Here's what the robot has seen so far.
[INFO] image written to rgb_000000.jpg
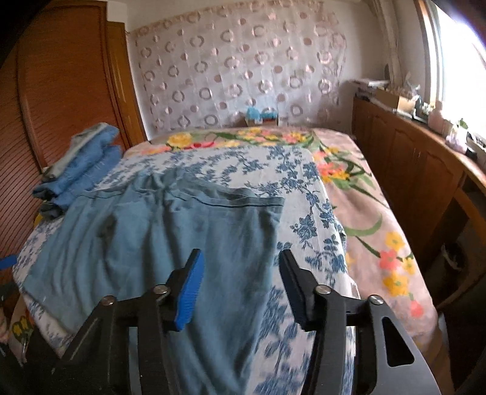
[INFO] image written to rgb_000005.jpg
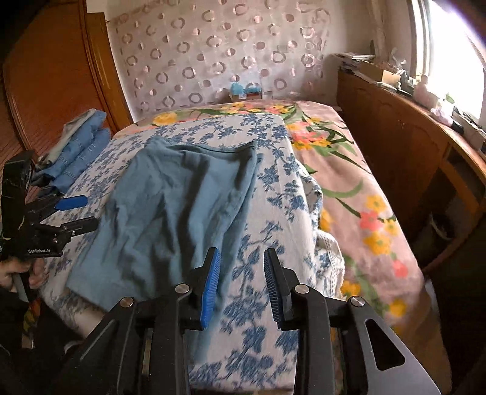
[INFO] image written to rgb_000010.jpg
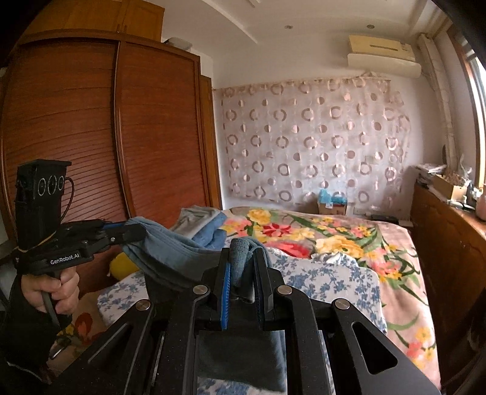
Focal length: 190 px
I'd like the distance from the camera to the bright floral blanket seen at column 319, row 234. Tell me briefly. Its depth is about 3.7 feet.
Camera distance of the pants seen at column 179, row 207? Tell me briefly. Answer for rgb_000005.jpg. About 0.7 feet from the camera.
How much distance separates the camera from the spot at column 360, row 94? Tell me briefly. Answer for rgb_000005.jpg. The spot at column 360, row 94 sits about 4.0 feet away.
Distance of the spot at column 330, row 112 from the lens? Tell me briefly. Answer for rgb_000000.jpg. Close to 5.7 feet.
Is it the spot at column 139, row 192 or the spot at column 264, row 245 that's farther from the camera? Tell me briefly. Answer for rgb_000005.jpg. the spot at column 139, row 192
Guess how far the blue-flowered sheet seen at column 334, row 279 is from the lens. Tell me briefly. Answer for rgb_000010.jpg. Depth: 1.2 feet.
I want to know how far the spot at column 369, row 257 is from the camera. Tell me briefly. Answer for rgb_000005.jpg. Approximately 1.4 feet.
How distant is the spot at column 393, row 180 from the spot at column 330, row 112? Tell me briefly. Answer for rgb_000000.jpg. About 3.4 feet.
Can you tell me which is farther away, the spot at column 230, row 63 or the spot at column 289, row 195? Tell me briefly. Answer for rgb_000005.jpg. I'd go with the spot at column 230, row 63.
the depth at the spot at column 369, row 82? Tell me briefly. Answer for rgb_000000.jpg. The camera is 3.9 feet from the spot at column 369, row 82.
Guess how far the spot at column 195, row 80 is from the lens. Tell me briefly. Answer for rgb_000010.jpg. It's about 4.0 feet away.
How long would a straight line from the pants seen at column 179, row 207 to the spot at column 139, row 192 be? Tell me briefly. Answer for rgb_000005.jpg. Somewhere around 0.3 feet.
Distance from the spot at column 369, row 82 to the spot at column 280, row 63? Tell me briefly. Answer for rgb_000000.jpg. Approximately 3.0 feet.
